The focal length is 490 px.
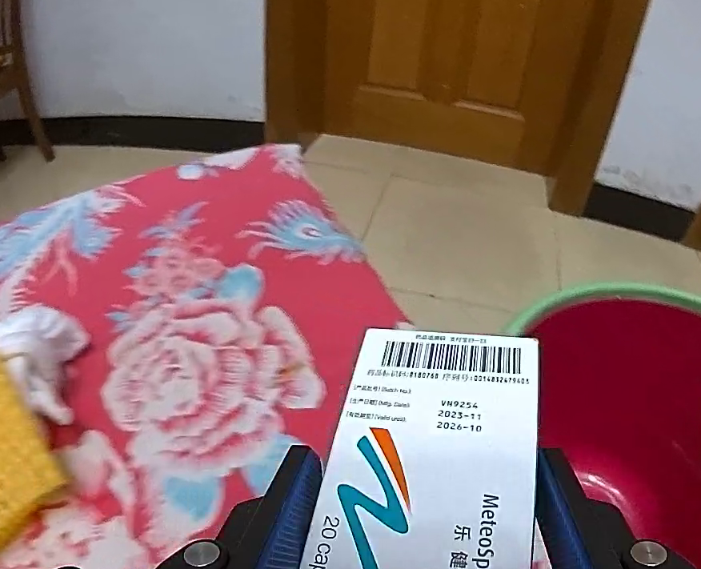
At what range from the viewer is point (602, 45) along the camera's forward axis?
104.1cm

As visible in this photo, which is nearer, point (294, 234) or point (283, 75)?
point (294, 234)

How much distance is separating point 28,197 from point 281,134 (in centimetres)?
92.9

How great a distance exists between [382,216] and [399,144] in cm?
42.4

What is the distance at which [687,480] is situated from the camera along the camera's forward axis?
0.357 meters

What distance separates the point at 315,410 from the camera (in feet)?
0.757

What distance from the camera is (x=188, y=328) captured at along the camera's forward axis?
269 millimetres

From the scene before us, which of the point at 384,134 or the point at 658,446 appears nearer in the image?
the point at 658,446

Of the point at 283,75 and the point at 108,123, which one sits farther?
the point at 108,123

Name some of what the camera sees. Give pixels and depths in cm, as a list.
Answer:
- floral red tablecloth [186,278]: 30.1 cm
- bin [634,406]: 39.0 cm
- white medicine box [434,494]: 10.0 cm

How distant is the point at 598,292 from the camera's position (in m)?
0.340

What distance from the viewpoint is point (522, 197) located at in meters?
1.425

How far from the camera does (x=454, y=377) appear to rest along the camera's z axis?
12.3 centimetres

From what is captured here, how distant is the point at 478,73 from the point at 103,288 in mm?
1384

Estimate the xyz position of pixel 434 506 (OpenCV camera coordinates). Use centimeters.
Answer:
(1.7, 4.8, 9.8)

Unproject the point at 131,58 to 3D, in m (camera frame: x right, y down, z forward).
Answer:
(-0.759, -0.761, 1.429)

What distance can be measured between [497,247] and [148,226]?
40.86 inches

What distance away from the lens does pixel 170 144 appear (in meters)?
1.608
